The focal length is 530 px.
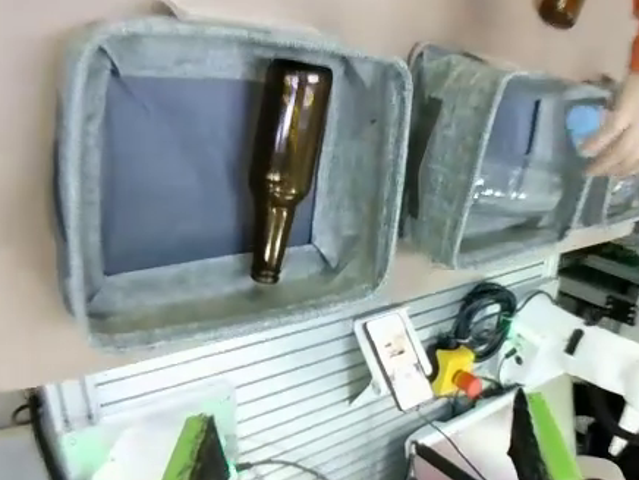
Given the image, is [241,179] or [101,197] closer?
[101,197]

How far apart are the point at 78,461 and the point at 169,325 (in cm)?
32.2

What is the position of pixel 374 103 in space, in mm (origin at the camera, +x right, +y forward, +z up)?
(50, 478, 126)

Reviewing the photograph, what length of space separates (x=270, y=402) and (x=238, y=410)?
0.054m

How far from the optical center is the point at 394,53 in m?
0.520

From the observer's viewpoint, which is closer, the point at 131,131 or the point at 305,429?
the point at 131,131

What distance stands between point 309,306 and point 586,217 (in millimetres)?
537

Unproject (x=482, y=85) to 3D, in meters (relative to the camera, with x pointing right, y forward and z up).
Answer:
(0.149, 0.461, 0.143)

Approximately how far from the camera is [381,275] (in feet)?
1.623

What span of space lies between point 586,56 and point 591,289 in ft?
5.366

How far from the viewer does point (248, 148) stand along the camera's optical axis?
0.454 metres

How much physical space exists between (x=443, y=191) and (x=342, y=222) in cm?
10.4

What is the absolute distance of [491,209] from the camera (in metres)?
0.683

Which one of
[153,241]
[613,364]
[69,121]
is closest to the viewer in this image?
[69,121]

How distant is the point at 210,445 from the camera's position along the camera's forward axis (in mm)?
126

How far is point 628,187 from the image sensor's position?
0.907m

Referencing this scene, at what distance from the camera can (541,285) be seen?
1.120 m

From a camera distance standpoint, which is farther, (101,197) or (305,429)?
(305,429)

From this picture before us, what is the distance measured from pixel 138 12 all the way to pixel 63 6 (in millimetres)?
59

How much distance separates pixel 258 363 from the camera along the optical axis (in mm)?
710

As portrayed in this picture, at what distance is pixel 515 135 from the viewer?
2.219ft

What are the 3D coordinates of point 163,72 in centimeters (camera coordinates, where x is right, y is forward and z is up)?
(-12.0, 38.4, 12.9)

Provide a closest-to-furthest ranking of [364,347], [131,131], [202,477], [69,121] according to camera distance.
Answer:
[202,477] → [69,121] → [131,131] → [364,347]
